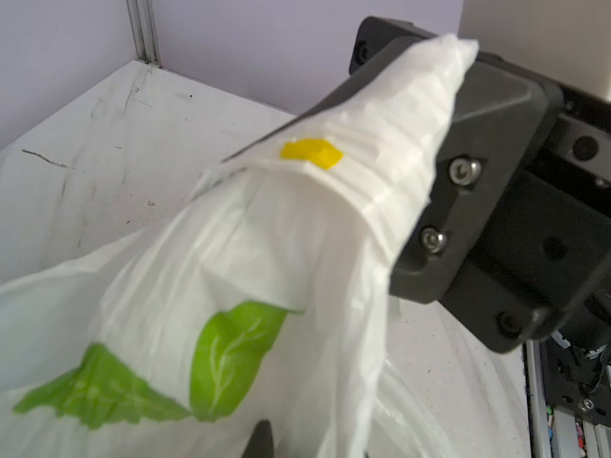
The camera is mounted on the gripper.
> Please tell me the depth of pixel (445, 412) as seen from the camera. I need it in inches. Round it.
14 inches
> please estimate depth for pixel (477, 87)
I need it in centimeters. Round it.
9 centimeters
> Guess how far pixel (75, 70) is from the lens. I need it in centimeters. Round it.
60 centimeters
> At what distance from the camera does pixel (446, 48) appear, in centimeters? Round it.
9 centimeters
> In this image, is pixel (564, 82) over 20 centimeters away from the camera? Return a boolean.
false
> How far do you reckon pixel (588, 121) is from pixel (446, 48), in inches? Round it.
2 inches
